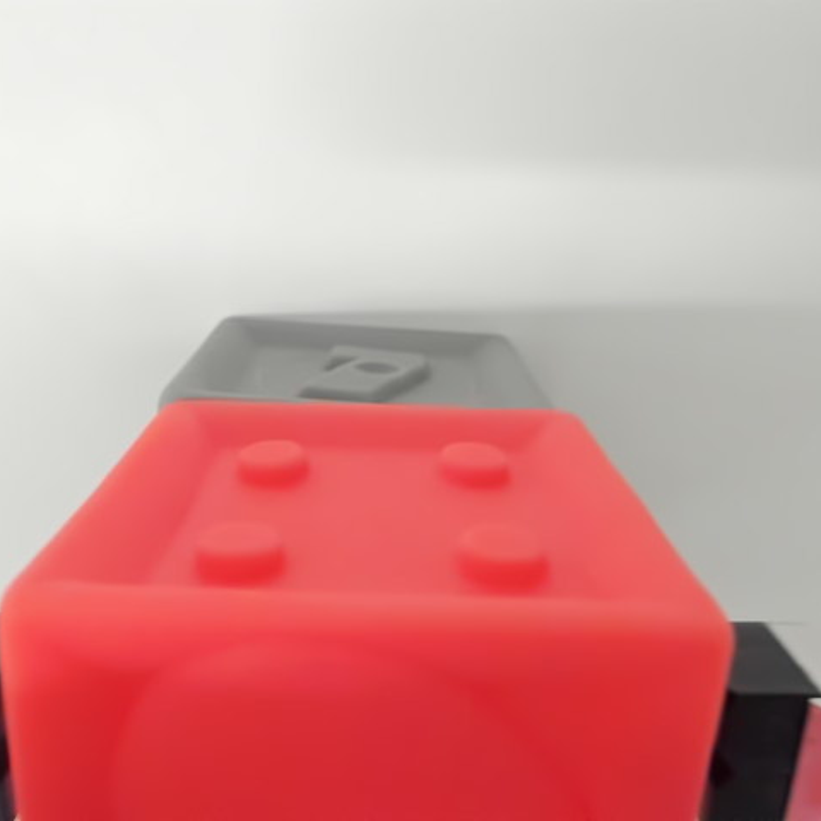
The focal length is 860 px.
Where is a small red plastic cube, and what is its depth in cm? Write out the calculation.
Position in the image: (332, 611)
Edge pixels: (2, 611), (719, 611)
Span in pixels = 719 − 2 = 717 px
True span ≈ 5.7 cm
Depth = focal length × true span ÷ span in pixels = 860 × 5.7 ÷ 717 = 6.8 cm
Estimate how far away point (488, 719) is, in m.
0.070
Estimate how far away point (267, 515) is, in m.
0.085
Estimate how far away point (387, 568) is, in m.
0.075
